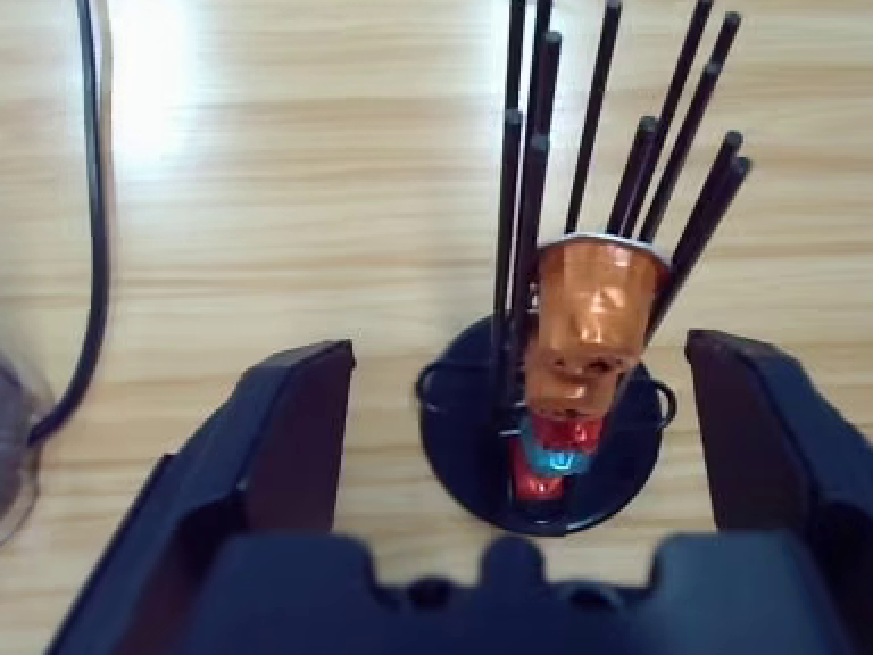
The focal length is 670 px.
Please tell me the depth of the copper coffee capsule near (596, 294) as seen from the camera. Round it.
0.15 metres
